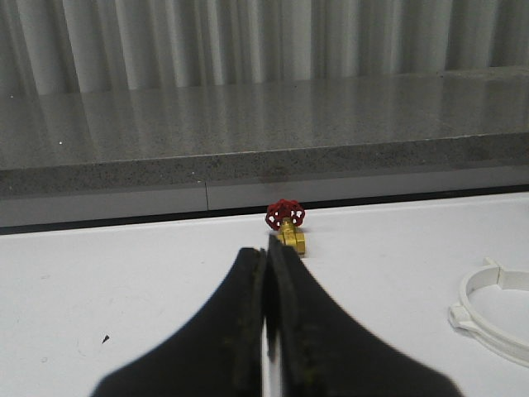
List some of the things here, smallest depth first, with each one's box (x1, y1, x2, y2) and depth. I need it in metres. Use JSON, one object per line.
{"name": "white plastic ring", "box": [449, 258, 529, 367], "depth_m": 0.359}
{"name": "red and brass valve", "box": [265, 199, 305, 255], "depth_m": 0.524}

